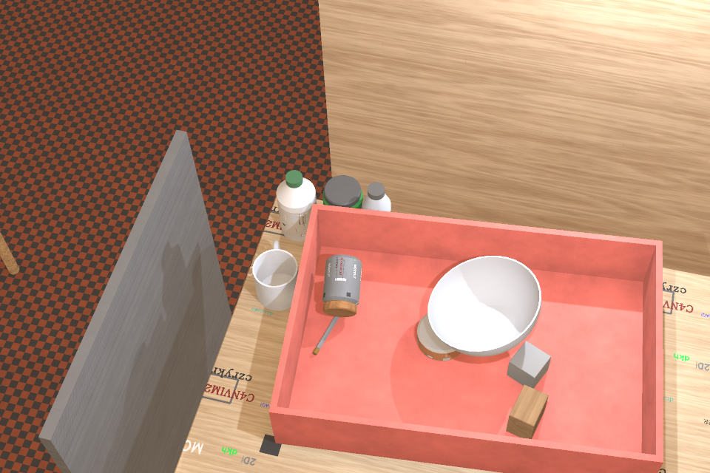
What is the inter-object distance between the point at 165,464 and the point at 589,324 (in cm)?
95.4

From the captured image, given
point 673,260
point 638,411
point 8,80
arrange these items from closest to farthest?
point 638,411 < point 673,260 < point 8,80

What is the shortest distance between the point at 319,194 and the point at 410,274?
44.63 inches

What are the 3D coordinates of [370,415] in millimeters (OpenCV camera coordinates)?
(25, 297, 1824)

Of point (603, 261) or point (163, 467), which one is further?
point (163, 467)

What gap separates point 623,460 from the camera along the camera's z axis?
5.431 ft

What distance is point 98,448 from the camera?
190.4 cm

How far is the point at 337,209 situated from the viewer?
1916mm

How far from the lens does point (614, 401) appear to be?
1.826 metres

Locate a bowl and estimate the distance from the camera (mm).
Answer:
(485, 305), 1885 mm

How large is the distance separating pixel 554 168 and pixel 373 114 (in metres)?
0.409

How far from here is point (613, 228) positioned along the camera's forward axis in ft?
8.217

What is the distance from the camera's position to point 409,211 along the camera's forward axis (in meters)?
2.658

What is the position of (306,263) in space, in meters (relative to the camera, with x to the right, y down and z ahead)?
(-0.082, 0.046, 1.857)

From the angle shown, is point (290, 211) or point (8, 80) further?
point (8, 80)

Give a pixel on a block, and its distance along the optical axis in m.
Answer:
(529, 365), 1.812 m

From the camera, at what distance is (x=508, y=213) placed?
256.1 centimetres

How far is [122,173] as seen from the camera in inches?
123.54

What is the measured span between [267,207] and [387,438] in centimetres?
142.4
